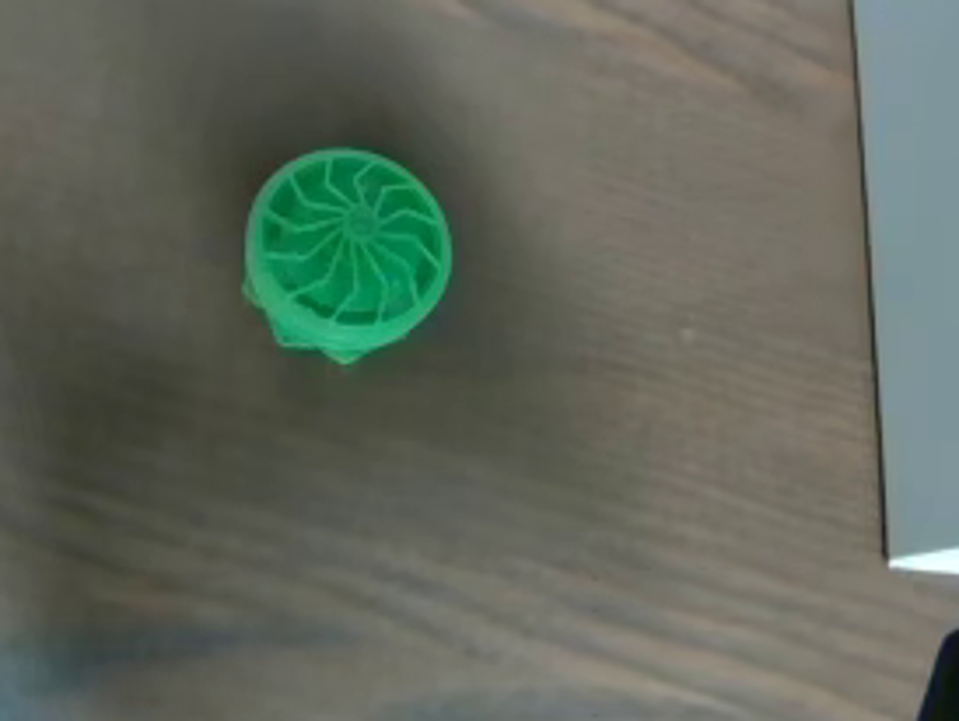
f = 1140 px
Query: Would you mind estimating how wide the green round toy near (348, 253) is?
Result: Approximately 51 mm.
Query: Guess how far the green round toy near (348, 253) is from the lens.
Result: It's 280 mm away.
